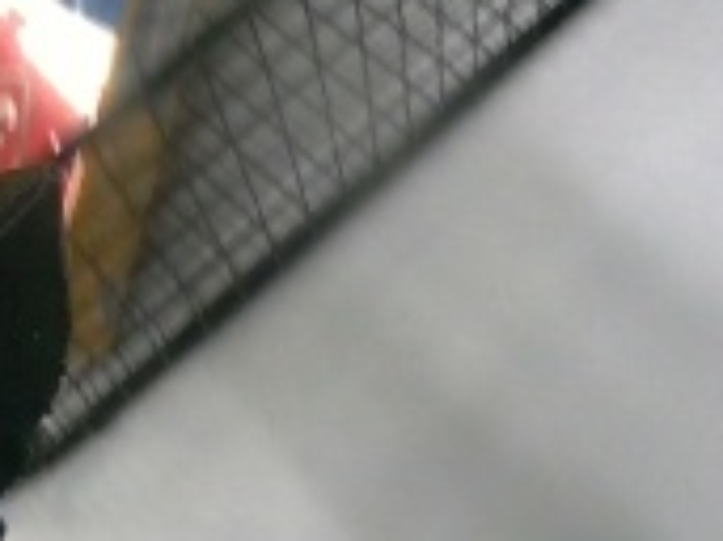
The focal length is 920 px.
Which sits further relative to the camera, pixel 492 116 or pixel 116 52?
pixel 492 116

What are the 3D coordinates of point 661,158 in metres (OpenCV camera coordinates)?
(0.085, -0.032, 0.263)

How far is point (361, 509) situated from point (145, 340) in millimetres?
72

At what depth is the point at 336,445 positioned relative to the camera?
0.777 feet

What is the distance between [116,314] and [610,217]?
137mm

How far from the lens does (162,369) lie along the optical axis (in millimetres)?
247

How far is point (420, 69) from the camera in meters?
0.278

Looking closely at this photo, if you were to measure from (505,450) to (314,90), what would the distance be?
0.119 m

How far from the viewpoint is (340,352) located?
247 millimetres

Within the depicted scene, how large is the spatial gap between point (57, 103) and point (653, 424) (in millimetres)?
160

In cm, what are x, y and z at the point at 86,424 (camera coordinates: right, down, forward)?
(-7.1, 3.9, 23.9)

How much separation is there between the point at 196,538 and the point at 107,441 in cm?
3.5

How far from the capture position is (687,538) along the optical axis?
0.222 m

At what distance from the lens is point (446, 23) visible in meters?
0.284

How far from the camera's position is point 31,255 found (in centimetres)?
8.5

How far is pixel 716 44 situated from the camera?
0.910 feet

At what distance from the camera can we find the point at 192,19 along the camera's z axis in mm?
207

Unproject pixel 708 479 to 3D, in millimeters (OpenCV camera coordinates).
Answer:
(82, 49, 227)

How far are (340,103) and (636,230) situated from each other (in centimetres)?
9.3

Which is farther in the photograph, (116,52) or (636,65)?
(636,65)

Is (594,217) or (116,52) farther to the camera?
(594,217)
